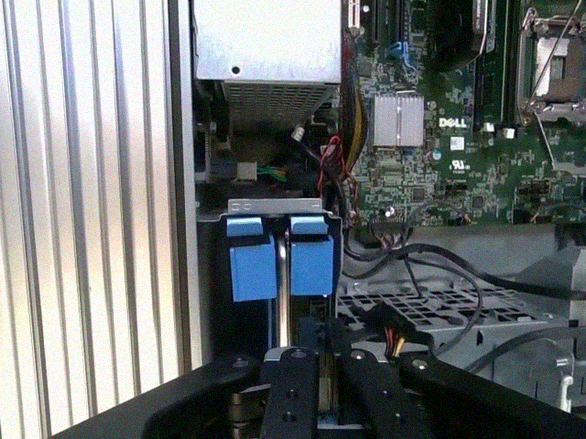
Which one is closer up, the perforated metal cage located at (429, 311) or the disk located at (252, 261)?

the disk

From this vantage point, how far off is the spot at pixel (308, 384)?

3.7 inches

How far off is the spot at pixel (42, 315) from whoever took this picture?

12.3 inches

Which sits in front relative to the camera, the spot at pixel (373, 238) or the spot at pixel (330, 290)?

the spot at pixel (330, 290)

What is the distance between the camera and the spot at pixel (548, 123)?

13.2 inches

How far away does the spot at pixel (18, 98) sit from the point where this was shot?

11.5 inches

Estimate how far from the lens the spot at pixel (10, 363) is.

12.3 inches

